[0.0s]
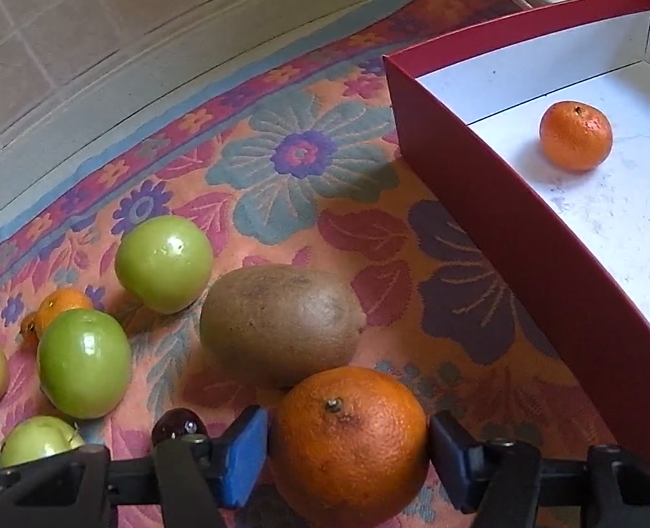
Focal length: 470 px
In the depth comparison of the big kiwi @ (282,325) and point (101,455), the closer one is point (101,455).
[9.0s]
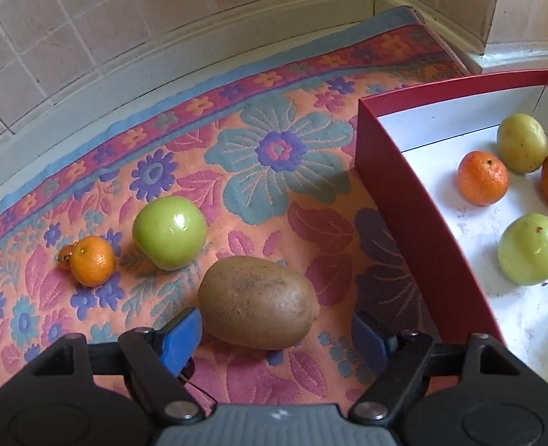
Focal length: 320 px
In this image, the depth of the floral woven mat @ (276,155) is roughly 26.3 cm.
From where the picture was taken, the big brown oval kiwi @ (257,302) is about 15.7 cm away.
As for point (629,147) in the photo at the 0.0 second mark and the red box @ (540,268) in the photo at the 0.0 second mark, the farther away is point (629,147) in the photo at the 0.0 second mark.
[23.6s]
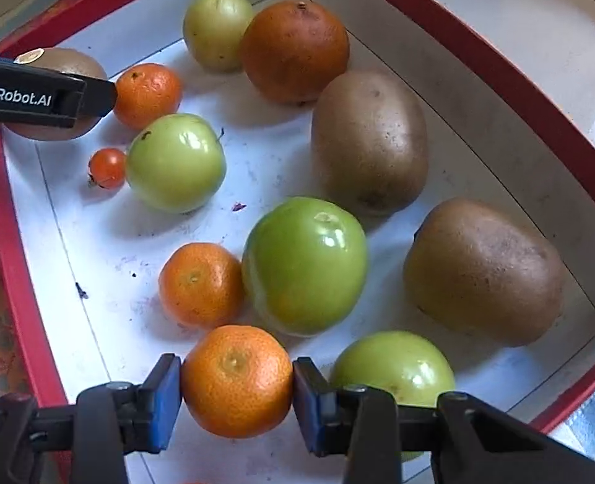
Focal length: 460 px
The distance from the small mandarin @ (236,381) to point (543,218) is 16.2 cm.
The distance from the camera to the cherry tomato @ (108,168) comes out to 23.1 cm.
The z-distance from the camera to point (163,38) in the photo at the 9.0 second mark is 31.7 cm.
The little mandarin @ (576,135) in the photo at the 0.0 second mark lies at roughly 21.4 cm from the camera.
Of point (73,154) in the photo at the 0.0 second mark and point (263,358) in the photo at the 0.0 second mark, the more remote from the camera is point (73,154) in the photo at the 0.0 second mark.
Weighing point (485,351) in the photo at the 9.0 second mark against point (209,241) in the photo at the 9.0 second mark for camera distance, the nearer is point (485,351) in the photo at the 9.0 second mark.
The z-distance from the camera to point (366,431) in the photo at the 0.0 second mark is 11.7 cm.
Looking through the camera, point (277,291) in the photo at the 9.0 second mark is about 16.0 cm away.
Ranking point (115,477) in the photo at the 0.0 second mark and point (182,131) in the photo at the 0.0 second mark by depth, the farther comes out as point (182,131) in the photo at the 0.0 second mark.
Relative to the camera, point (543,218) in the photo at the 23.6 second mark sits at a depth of 19.7 cm.
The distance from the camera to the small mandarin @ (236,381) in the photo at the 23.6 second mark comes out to 11.8 cm.
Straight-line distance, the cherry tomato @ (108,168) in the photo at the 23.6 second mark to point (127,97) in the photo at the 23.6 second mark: 4.2 cm.
